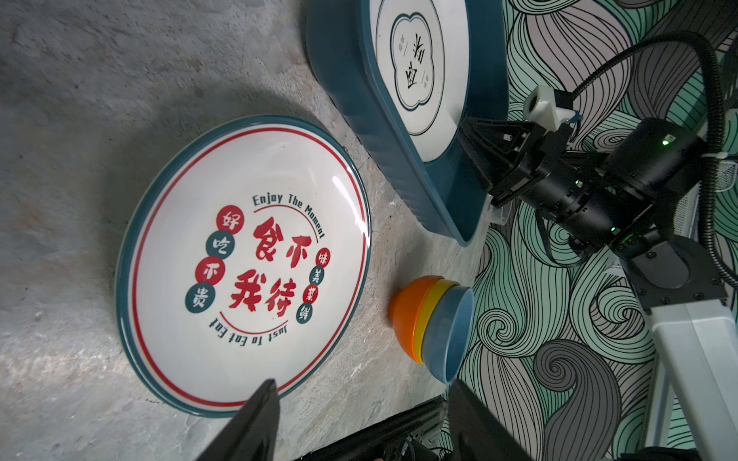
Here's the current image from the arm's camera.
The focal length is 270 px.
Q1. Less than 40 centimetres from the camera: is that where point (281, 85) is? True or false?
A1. true

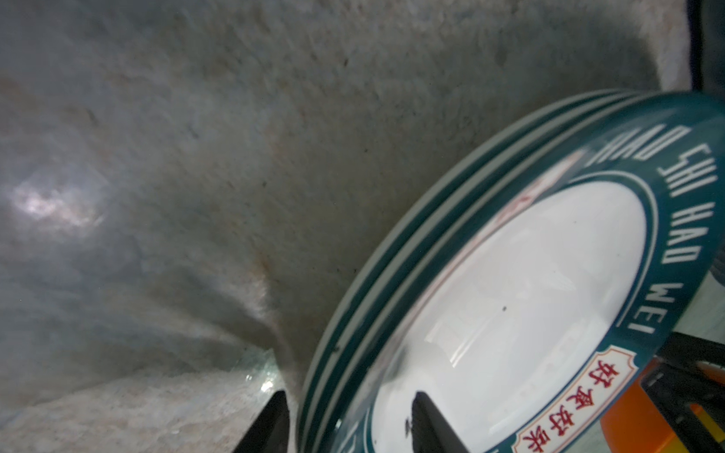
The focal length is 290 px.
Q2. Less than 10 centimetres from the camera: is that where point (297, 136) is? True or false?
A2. true

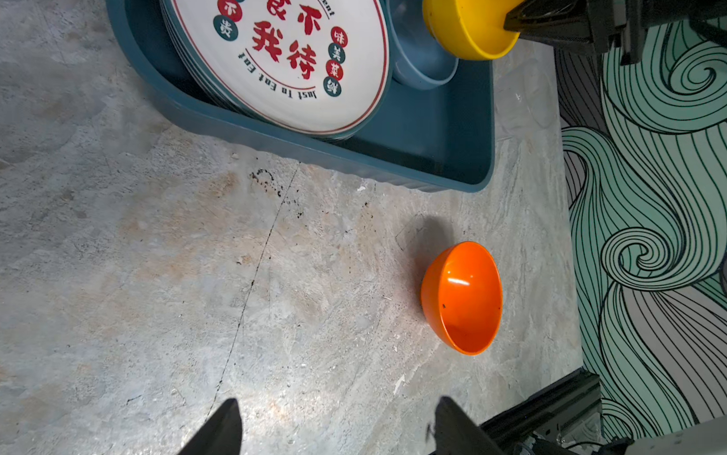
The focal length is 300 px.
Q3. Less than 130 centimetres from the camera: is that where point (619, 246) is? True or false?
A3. true

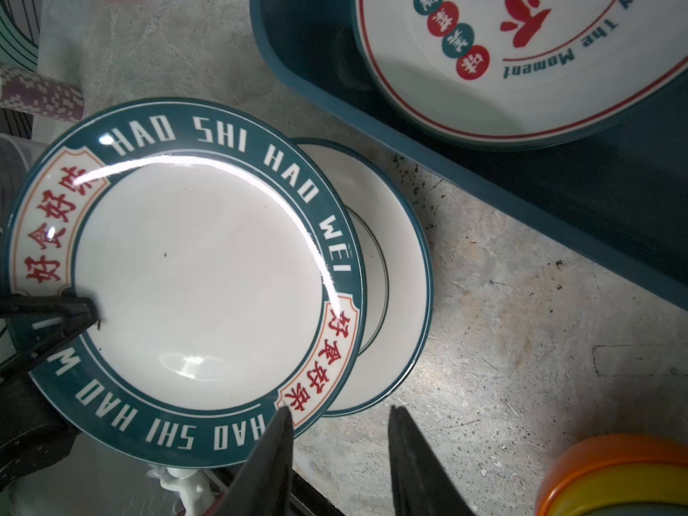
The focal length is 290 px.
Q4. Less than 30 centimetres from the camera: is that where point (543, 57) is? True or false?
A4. true

